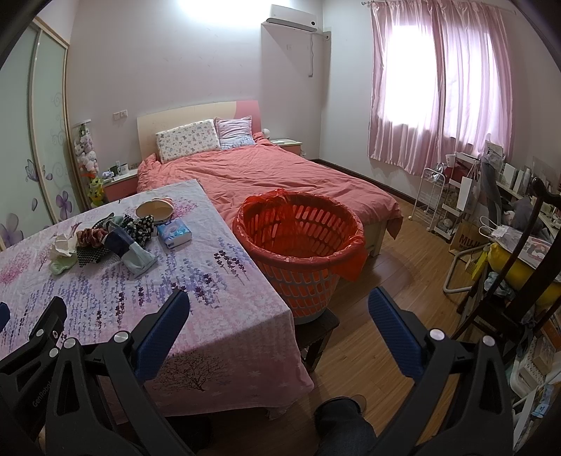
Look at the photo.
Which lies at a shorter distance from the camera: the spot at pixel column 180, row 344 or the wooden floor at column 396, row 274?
I'd say the spot at pixel column 180, row 344.
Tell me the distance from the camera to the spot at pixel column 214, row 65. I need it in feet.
6.1 feet, roughly.
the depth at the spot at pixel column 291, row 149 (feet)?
I'd say 8.3 feet.
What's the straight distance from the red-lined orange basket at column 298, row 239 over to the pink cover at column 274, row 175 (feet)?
About 3.0 feet.
